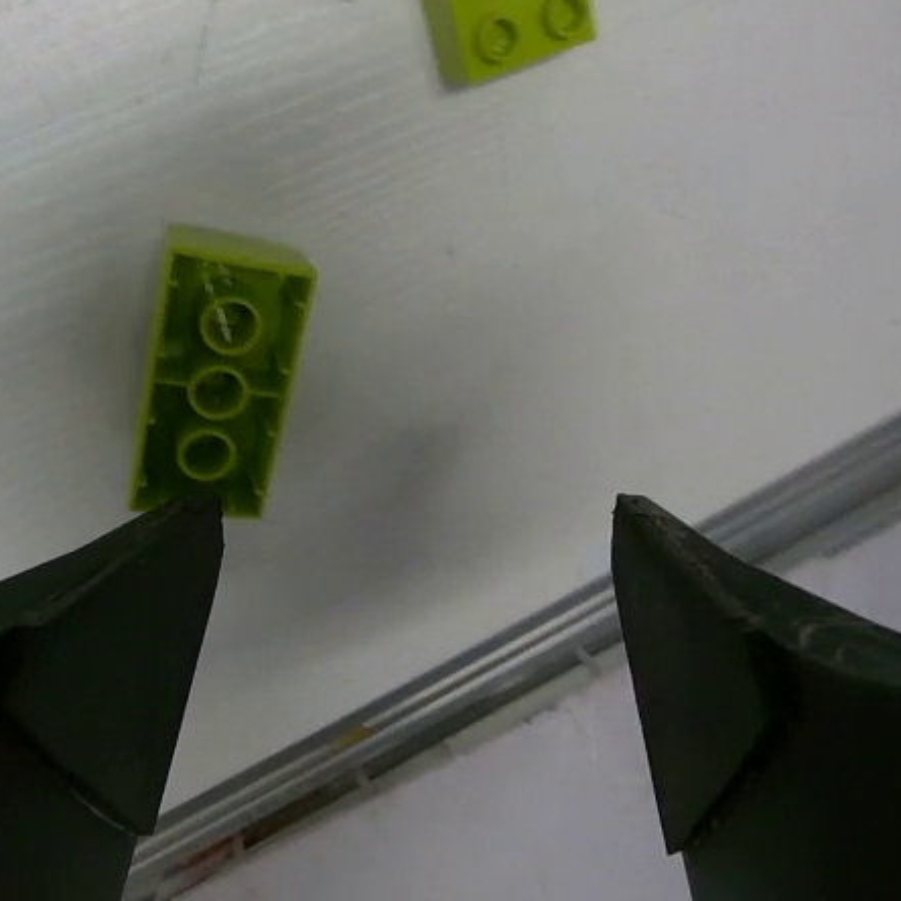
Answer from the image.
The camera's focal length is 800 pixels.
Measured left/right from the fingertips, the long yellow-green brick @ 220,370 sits 4.4 cm to the left.
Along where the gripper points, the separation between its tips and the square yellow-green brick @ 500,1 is 9.1 cm.
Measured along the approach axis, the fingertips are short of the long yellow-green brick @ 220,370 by 3.9 cm.
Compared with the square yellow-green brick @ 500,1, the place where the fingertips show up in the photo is lower.
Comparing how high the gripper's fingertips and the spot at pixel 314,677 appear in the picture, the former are higher.
